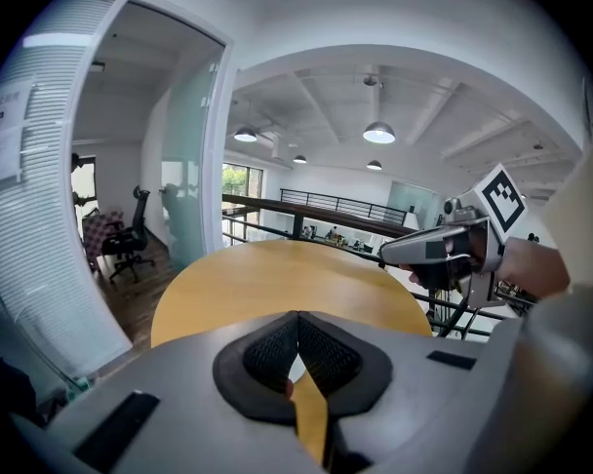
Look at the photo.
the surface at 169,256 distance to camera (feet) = 5.9
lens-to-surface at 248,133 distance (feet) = 9.6
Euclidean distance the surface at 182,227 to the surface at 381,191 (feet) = 20.8
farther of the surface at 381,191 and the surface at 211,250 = surface at 381,191
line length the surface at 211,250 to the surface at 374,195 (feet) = 19.9
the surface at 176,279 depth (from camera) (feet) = 1.5
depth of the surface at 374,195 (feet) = 18.0
